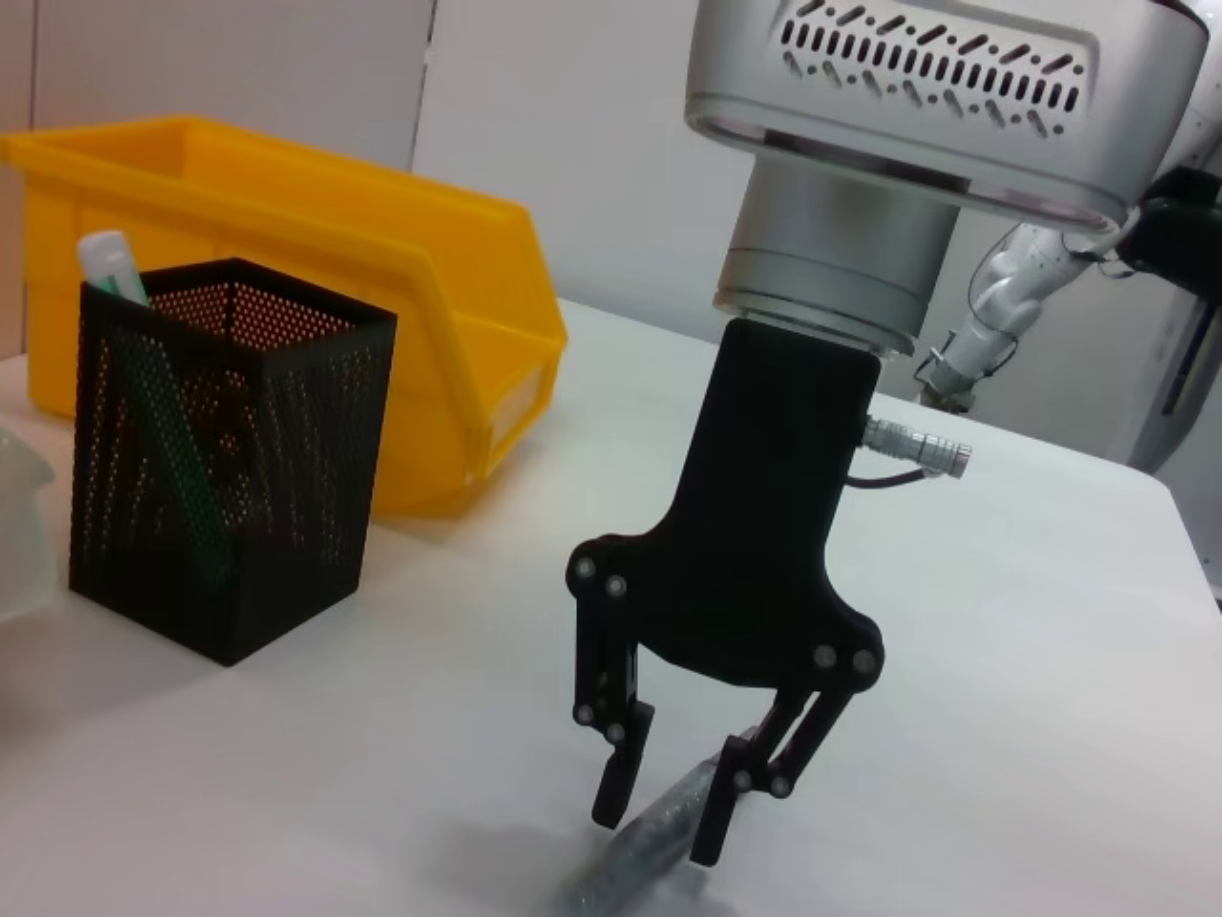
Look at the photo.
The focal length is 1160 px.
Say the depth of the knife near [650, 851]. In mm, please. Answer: About 334 mm.
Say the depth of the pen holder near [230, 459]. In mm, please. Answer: About 359 mm.
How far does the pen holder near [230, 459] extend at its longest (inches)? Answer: 5.7 in or so.
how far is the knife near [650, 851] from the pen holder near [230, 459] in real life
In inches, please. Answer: Straight line: 6.8 in.
